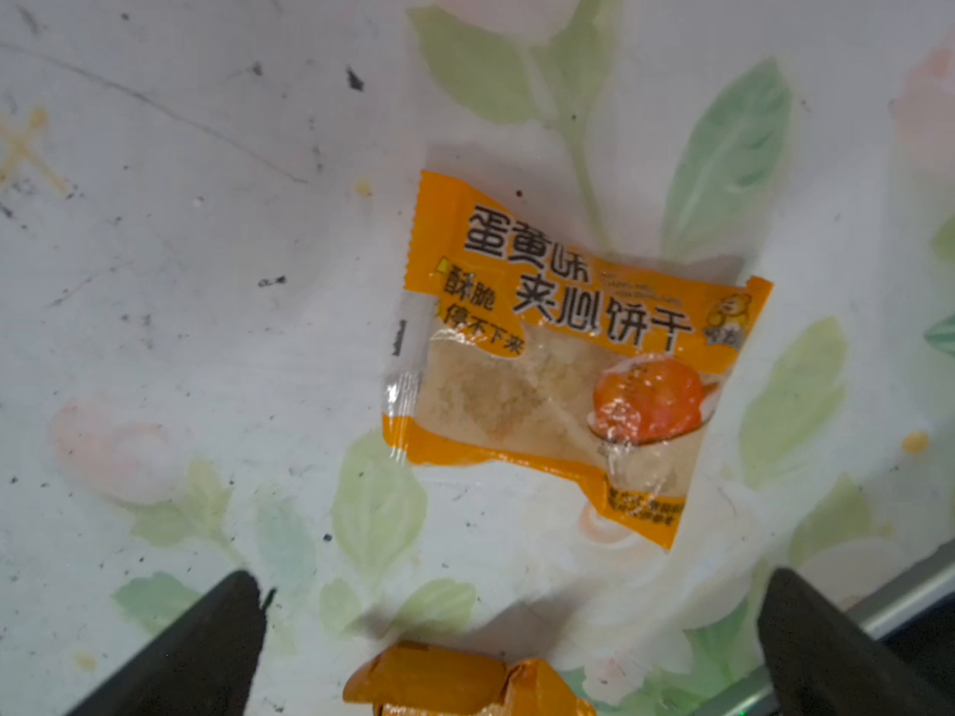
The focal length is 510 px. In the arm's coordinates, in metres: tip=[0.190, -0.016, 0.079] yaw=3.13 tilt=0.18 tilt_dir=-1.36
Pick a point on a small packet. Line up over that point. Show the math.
Small packet: at (565, 356)
Going straight down, the gripper lands at: (509, 454)
Error right in the picture ≈ 0.015 m
Error up in the picture ≈ 0.025 m
Picture right, in the arm's axes = (cos(yaw), sin(yaw)) = (cos(3.13), sin(3.13)) = (-1.000, 0.012)
Picture up, in the arm's axes = (-sin(yaw), cos(yaw)) = (-0.012, -1.000)
Move = error right · picture right + error up · picture up = 0.015 · (-1.000, 0.012) + 0.025 · (-0.012, -1.000) = (-0.015, -0.025) m
Goal = tip + move = (0.190, -0.016) + (-0.015, -0.025) = (0.175, -0.041) m
Distance to move = √((-0.015)² + (-0.025)²) = 0.029 m
Lined up before moving (within 0.02 m)? 0.029 ≥ 0.02, so no
